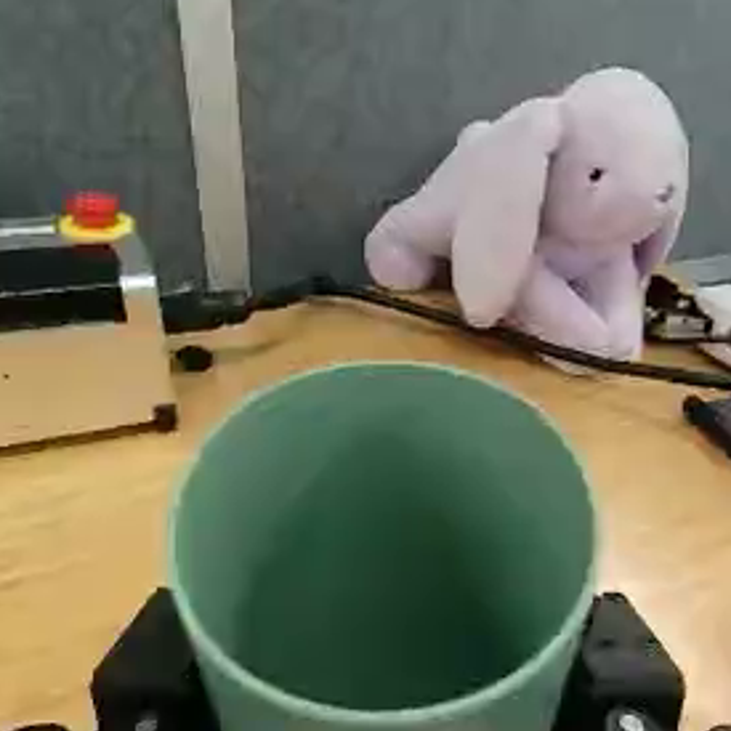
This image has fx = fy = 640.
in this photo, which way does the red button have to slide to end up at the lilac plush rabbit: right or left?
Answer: right
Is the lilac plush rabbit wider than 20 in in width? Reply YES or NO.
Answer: NO.
